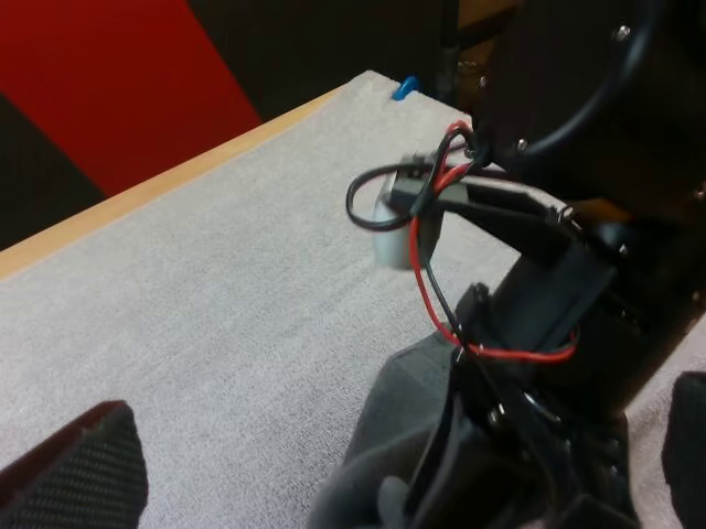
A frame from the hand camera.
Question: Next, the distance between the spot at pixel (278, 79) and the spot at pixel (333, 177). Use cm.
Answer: about 42.2 cm

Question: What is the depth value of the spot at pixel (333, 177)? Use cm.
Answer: about 71.7 cm

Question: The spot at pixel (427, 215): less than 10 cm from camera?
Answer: nope

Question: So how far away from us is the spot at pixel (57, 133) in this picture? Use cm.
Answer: about 87.8 cm

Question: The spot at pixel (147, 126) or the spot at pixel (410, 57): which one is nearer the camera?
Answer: the spot at pixel (147, 126)

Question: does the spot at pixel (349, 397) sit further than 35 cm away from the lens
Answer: yep

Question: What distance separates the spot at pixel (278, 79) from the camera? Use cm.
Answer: about 106.9 cm

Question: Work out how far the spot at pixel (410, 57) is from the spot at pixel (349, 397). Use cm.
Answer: about 86.8 cm

